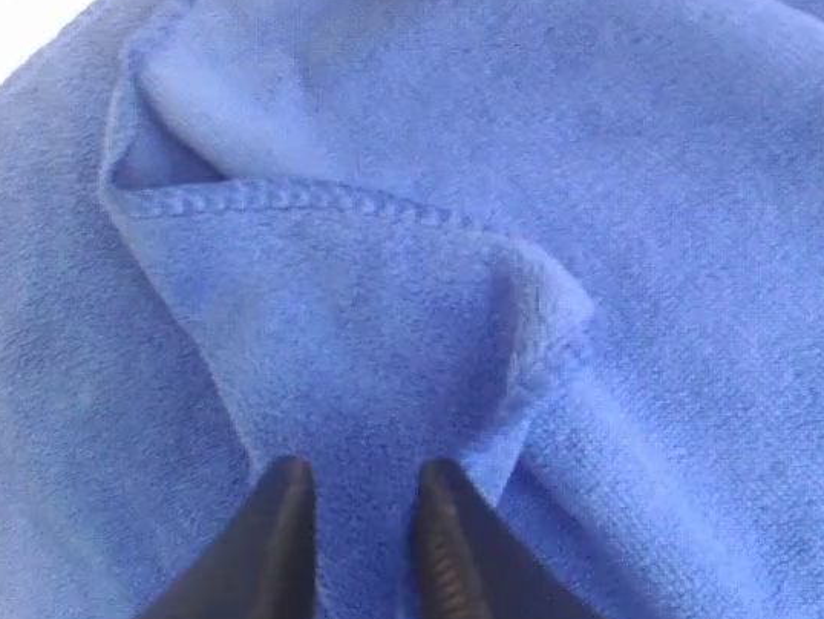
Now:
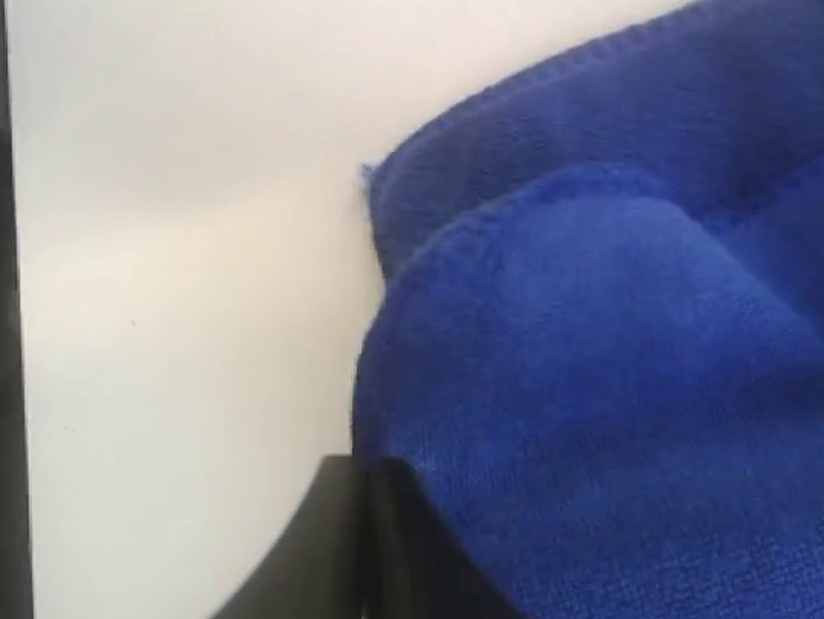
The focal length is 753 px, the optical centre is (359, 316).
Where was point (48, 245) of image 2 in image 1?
out of view
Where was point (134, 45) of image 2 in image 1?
out of view
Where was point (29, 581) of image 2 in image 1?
out of view
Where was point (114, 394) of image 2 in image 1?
out of view
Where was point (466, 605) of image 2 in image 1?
on the gripper
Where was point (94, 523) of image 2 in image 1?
out of view
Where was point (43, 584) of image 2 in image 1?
out of view
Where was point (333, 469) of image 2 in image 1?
on the gripper
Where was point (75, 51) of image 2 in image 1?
out of view
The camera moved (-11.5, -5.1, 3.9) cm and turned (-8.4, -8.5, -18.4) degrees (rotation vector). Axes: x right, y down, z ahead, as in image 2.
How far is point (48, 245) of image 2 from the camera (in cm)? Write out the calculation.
In image 1: out of view, so can't triangulate
Depth ≈ 27.4 cm
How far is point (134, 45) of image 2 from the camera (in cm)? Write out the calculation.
In image 1: out of view, so can't triangulate
Depth ≈ 26.7 cm
